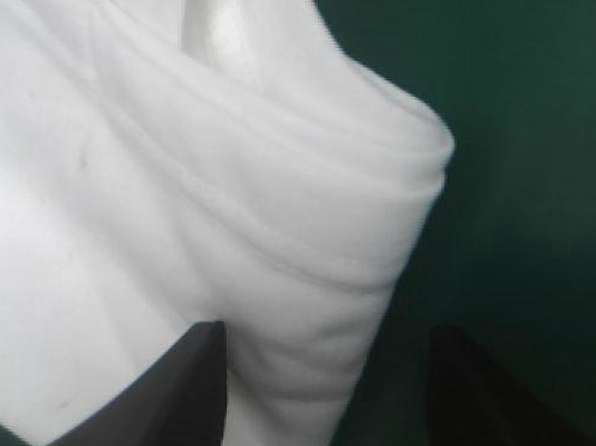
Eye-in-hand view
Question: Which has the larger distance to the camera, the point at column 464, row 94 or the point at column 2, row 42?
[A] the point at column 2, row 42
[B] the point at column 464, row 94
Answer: [A]

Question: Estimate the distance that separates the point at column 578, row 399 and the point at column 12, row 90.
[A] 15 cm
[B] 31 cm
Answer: [A]

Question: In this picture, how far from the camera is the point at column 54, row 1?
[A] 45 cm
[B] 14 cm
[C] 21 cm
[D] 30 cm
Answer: [B]

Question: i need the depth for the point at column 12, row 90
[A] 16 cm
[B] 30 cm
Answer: [A]

